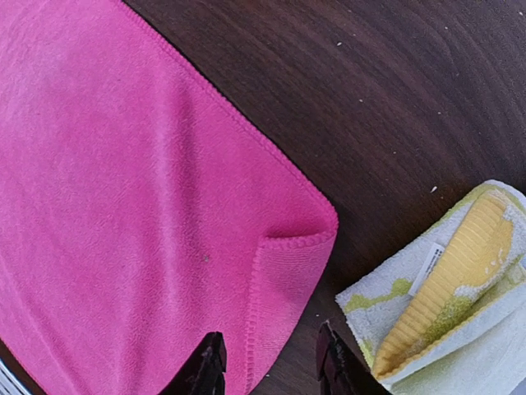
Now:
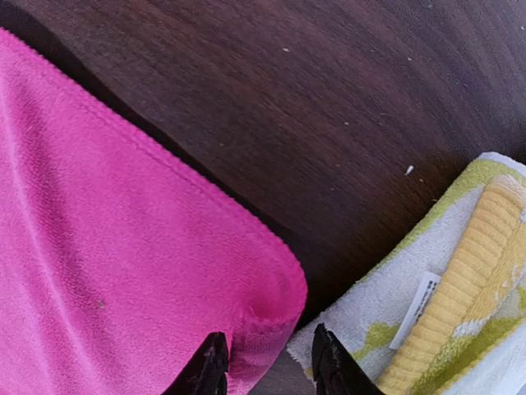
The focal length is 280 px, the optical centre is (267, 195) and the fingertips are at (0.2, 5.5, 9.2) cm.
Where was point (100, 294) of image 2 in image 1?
[208, 250]
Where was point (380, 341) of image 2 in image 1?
[401, 290]
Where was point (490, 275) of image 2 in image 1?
[480, 252]
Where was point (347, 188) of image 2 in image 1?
[391, 196]
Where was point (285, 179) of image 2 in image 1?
[353, 184]
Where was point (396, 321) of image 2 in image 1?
[413, 277]
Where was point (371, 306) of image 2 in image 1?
[397, 268]
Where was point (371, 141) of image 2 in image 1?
[409, 166]
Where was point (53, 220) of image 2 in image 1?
[188, 187]
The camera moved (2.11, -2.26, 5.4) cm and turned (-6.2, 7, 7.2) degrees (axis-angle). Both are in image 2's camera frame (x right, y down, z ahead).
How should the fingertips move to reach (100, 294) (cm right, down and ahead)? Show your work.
In image 1: (208, 250)
Lens distortion: too large to triangulate
Estimated depth ≈ 9.9 cm
Right of the camera ≈ -7.1 cm
Down from the camera ≈ 4.2 cm
Offset = (right, down, depth) - fingertips = (-7.1, 4.2, 9.9) - (0.2, 5.5, 9.2) = (-7.3, -1.3, 0.7) cm
Would the fingertips close on that exact spot? no
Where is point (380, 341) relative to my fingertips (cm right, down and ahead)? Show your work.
In image 1: (401, 290)
Lens distortion: too large to triangulate
Estimated depth ≈ 8.6 cm
Right of the camera ≈ 4.1 cm
Down from the camera ≈ 5.2 cm
Offset = (right, down, depth) - fingertips = (4.1, 5.2, 8.6) - (0.2, 5.5, 9.2) = (3.9, -0.3, -0.6) cm
Would the fingertips close on that exact spot? maybe
